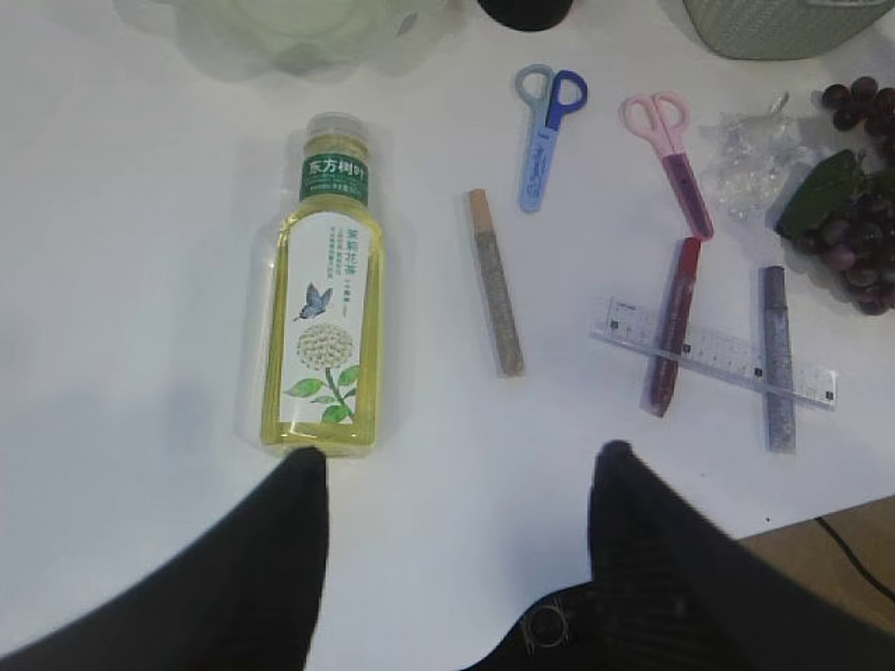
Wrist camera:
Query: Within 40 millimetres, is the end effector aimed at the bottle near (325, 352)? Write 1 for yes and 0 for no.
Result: 0
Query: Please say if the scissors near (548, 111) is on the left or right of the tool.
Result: Right
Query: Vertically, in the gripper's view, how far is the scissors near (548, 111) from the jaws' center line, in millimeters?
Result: Up: 30 millimetres
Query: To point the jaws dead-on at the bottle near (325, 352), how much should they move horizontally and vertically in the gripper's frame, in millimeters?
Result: Left: 67 millimetres and down: 73 millimetres
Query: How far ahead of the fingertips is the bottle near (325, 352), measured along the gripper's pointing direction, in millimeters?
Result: 220 millimetres
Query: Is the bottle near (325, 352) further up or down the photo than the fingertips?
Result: Up
